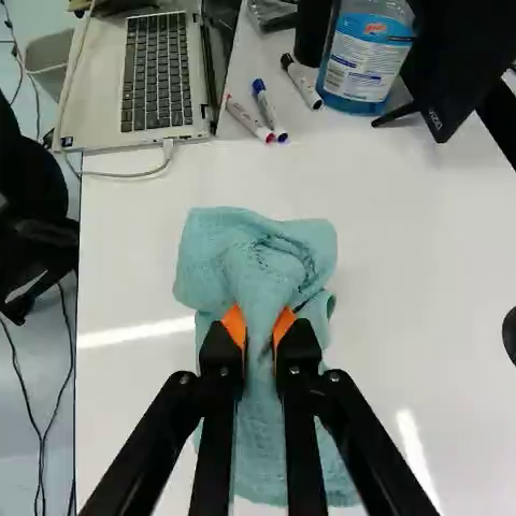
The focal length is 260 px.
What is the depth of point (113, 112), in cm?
37.2
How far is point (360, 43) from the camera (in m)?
0.307
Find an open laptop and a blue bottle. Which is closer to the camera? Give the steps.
Open laptop: at (160, 80), depth ≈ 39.2 cm
Blue bottle: at (364, 65), depth ≈ 32.6 cm
Depths: 32.6 < 39.2
Closer: blue bottle
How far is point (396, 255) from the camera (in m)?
0.313
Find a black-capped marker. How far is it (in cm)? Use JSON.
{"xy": [300, 80], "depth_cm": 39.7}
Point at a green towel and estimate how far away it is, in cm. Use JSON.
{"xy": [257, 253], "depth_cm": 15.7}
